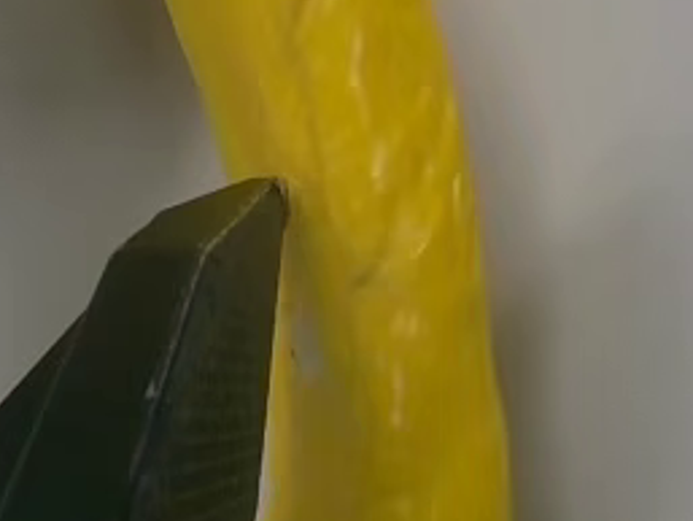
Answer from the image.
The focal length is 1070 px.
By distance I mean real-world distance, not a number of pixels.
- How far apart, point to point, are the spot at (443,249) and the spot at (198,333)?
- 37 mm or so.
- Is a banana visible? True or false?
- True.
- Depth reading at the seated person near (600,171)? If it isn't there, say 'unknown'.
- unknown
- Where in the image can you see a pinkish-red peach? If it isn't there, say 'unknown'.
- unknown
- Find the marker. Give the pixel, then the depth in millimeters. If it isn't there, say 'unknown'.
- unknown
